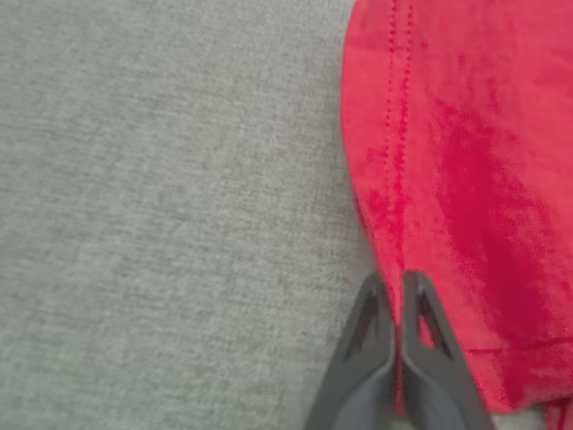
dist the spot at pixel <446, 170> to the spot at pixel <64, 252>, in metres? 0.089 m
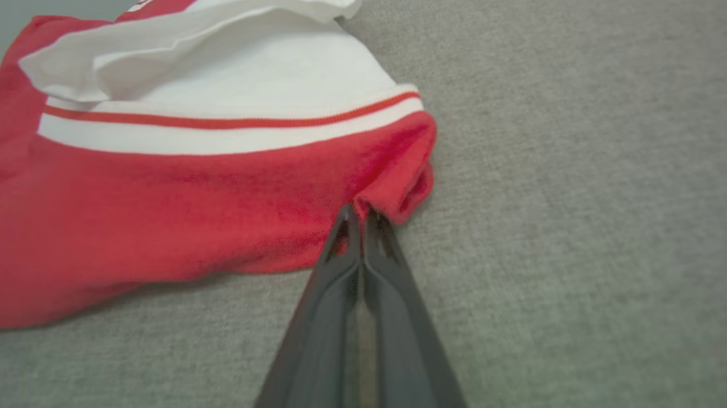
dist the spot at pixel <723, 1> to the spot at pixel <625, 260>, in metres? 0.146 m
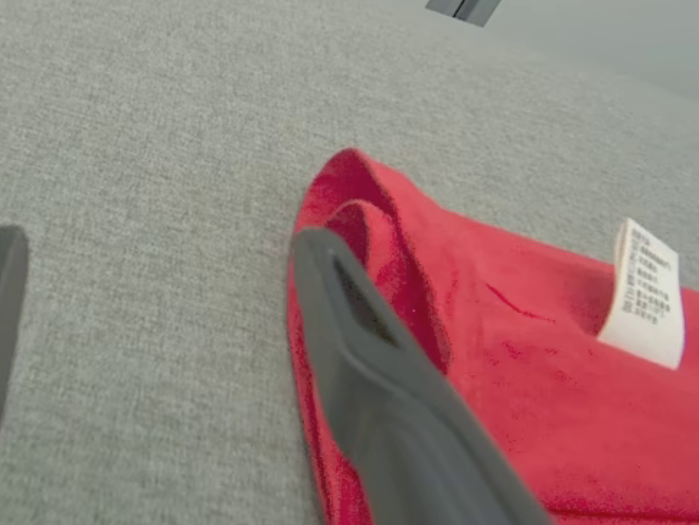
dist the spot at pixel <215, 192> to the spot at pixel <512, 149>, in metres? 0.132 m
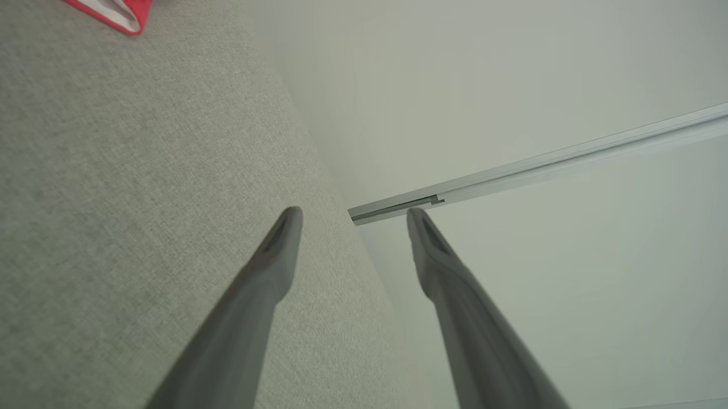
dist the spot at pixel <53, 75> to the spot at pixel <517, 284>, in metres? 0.992 m
